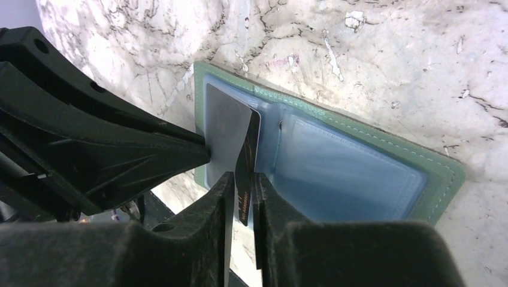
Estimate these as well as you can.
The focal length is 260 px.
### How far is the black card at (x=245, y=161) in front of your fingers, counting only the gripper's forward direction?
15 millimeters.

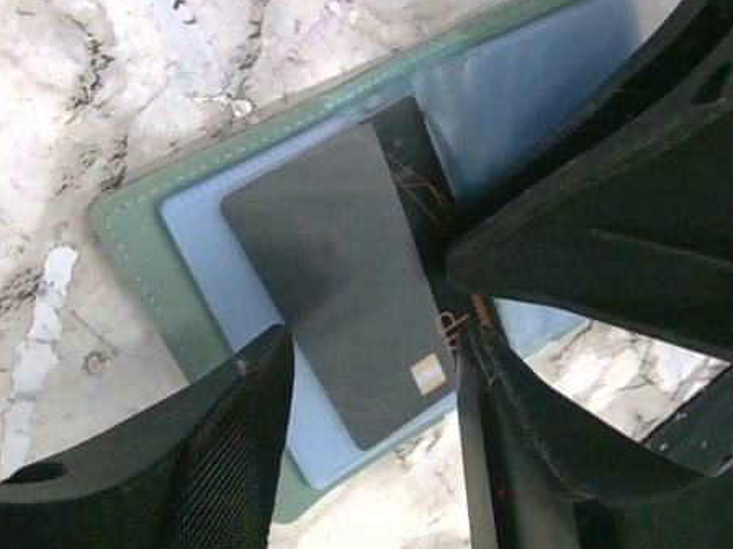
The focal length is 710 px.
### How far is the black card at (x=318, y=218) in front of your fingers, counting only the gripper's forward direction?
36 millimeters.

